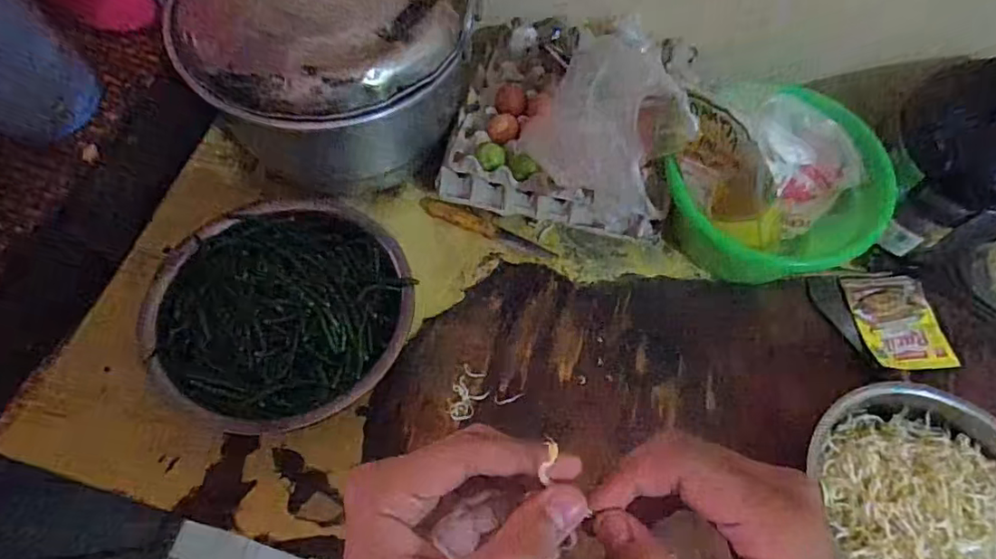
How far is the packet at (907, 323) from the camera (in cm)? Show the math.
Edges: (839, 280), (961, 365)
True size across the view ≈ 20.4 cm
Apparent size = √((961 − 839)² + (365 − 280)²) = 149 px
Focal length ≈ 580 px
Distance from the camera = focal length × true size / apparent size = 580 × 20.4 / 149 = 79.4 cm
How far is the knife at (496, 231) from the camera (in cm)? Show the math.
Edges: (419, 201), (557, 255)
True size across the view ≈ 21.9 cm
Apparent size = √((557 − 419)² + (255 − 201)²) = 148 px
Distance from the camera = focal length × true size / apparent size = 580 × 21.9 / 148 = 85.8 cm
